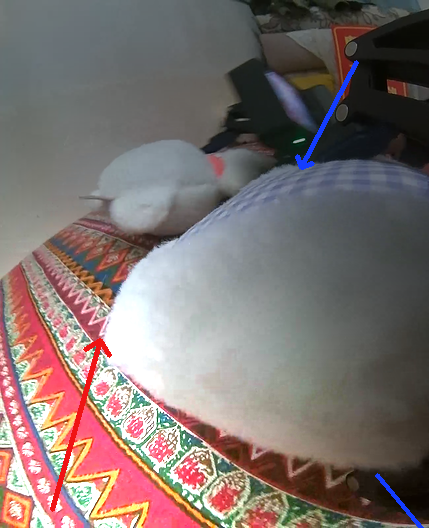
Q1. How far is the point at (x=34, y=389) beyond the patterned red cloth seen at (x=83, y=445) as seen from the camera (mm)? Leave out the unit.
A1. 36

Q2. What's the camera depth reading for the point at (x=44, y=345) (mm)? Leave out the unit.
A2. 171

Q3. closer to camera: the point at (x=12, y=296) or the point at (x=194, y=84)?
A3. point at (x=12, y=296)

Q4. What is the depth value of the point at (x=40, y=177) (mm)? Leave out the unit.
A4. 417

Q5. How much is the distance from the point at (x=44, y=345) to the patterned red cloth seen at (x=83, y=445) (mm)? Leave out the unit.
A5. 114

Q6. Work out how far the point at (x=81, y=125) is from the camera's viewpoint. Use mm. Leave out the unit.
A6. 456

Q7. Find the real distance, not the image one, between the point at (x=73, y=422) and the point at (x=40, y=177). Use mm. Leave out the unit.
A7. 527

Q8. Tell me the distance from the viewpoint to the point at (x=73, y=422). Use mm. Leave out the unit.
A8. 109

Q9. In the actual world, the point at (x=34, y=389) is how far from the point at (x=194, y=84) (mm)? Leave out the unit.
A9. 878

